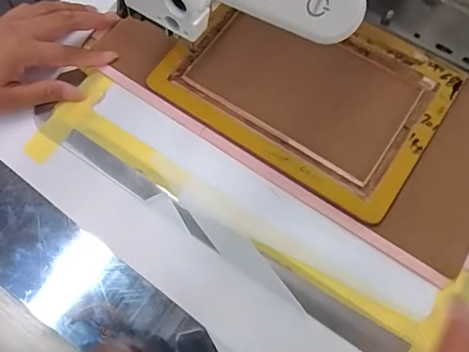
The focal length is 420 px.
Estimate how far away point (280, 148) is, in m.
0.366
